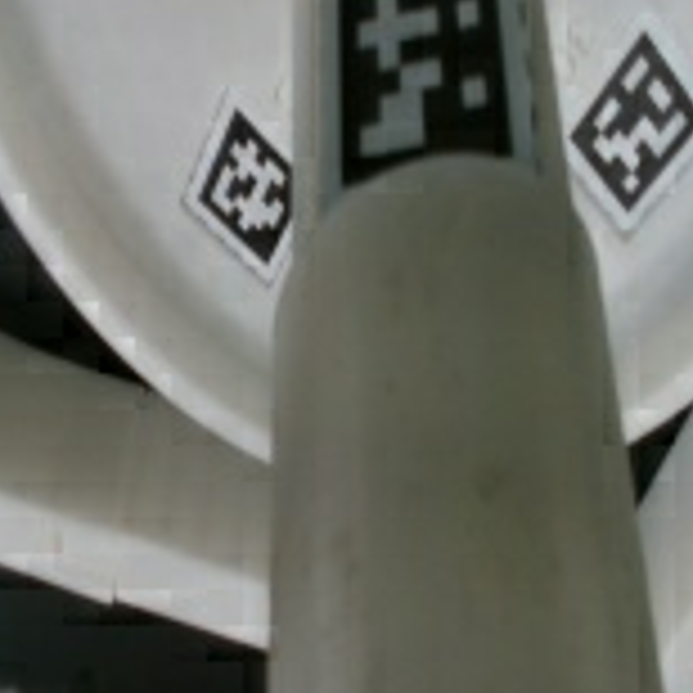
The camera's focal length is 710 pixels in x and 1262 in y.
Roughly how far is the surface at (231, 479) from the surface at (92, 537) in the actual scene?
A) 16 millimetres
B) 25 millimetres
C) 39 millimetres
C) 39 millimetres
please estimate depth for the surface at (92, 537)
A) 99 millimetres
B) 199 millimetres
B) 199 millimetres
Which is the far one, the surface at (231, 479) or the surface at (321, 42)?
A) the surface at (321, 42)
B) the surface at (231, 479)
B) the surface at (231, 479)
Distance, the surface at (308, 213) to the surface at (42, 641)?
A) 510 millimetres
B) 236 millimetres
B) 236 millimetres
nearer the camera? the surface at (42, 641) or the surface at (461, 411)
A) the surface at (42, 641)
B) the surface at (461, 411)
B) the surface at (461, 411)
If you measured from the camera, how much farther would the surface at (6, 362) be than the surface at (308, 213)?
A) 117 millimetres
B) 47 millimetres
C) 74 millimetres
A) 117 millimetres
